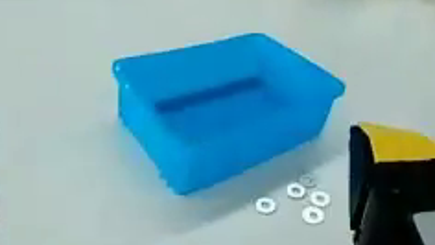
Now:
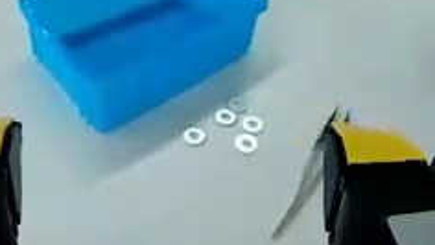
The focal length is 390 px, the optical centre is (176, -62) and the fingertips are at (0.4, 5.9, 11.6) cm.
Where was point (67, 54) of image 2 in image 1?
[155, 120]
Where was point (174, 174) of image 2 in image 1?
[245, 239]
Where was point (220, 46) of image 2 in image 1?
[295, 125]
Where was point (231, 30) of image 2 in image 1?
[307, 111]
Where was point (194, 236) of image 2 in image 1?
out of view
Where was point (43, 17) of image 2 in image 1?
[135, 84]
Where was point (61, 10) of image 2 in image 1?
[153, 79]
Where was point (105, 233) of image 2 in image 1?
out of view
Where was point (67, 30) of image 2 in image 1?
[157, 98]
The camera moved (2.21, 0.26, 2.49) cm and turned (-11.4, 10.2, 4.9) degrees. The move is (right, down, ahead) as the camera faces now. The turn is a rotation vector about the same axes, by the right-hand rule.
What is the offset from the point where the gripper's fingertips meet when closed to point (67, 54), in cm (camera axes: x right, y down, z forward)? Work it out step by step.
Same point in image 1: (155, 120)
Lens distortion: too large to triangulate
Depth by eye ≈ 23.6 cm
Right of the camera ≈ -7.0 cm
Down from the camera ≈ 7.5 cm
From the fingertips = (right, down, depth) - fingertips = (-7.0, 7.5, 23.6) - (0.4, 5.9, 11.6) = (-7.4, 1.6, 12.0) cm
Between the fingers? no
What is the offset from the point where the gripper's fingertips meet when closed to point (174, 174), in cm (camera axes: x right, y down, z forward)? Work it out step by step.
Same point in image 1: (245, 239)
Lens distortion: too large to triangulate
Depth by eye ≈ 21.1 cm
Right of the camera ≈ -0.1 cm
Down from the camera ≈ 14.7 cm
From the fingertips = (right, down, depth) - fingertips = (-0.1, 14.7, 21.1) - (0.4, 5.9, 11.6) = (-0.5, 8.8, 9.5) cm
Between the fingers? no
